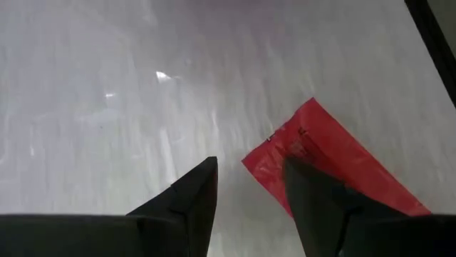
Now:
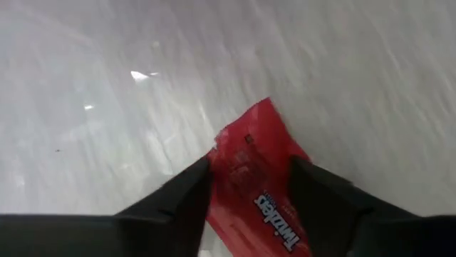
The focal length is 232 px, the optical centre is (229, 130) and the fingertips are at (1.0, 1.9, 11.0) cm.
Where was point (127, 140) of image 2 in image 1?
[140, 133]
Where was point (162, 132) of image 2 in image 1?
[172, 131]
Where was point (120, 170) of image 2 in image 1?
[130, 160]
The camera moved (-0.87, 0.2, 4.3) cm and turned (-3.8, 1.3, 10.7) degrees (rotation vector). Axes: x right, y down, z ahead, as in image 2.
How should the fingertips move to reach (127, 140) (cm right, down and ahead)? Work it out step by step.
In image 1: (140, 133)
Lens distortion: small
With the camera's turn undone = (140, 133) rotated by (3.8, -1.3, -10.7) degrees = (135, 135)
Parallax in x = 135 - 127 = 8 px, too small to triangulate
Depth by eye ≈ 10.5 cm
Right of the camera = (x - centre x) · depth / focal length = (127 - 229) · 10.5 / 232 = -4.6 cm
Down from the camera = (y - centre y) · depth / focal length = (140 - 130) · 10.5 / 232 = 0.5 cm
Offset = (right, down, depth) - fingertips = (-4.6, 0.5, 10.5) - (1.0, 1.9, 11.0) = (-5.6, -1.4, -0.5) cm
Is that point where the fingertips would close? no
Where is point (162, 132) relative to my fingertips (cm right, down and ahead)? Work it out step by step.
In image 1: (172, 131)
Lens distortion: small
With the camera's turn undone = (172, 131) rotated by (3.8, -1.3, -10.7) degrees = (166, 127)
Parallax in y = 127 - 132 = -5 px, too small to triangulate
Depth by eye ≈ 10.4 cm
Right of the camera = (x - centre x) · depth / focal length = (162 - 229) · 10.4 / 232 = -3.0 cm
Down from the camera = (y - centre y) · depth / focal length = (132 - 130) · 10.4 / 232 = 0.1 cm
Offset = (right, down, depth) - fingertips = (-3.0, 0.1, 10.4) - (1.0, 1.9, 11.0) = (-4.0, -1.8, -0.6) cm
Is that point where the fingertips would close? no
